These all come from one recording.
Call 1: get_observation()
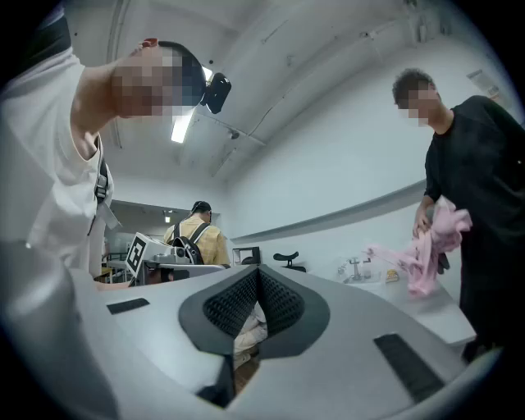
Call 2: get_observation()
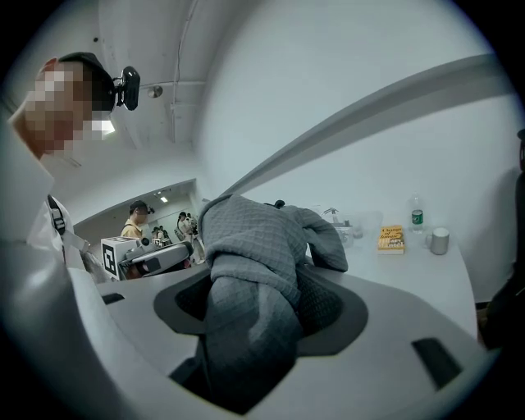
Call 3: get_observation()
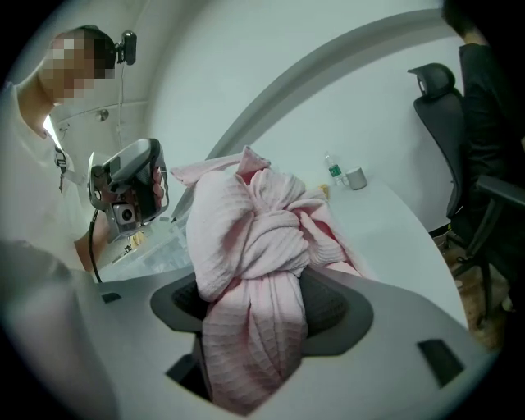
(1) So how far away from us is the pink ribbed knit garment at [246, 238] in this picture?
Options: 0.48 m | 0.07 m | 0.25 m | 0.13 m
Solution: 0.07 m
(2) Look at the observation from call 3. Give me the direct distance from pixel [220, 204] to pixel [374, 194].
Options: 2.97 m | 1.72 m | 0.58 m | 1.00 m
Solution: 0.58 m
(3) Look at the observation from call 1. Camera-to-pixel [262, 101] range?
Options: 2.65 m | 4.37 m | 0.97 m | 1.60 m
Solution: 1.60 m
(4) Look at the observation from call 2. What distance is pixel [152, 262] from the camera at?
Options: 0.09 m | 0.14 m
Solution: 0.14 m
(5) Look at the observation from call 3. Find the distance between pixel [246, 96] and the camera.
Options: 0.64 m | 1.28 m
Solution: 0.64 m
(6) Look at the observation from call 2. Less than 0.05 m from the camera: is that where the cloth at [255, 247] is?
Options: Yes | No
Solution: No
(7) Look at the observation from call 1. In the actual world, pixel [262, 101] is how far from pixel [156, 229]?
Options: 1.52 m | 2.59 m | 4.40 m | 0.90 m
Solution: 4.40 m
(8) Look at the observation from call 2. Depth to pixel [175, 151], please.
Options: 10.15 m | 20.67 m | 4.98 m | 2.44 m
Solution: 2.44 m
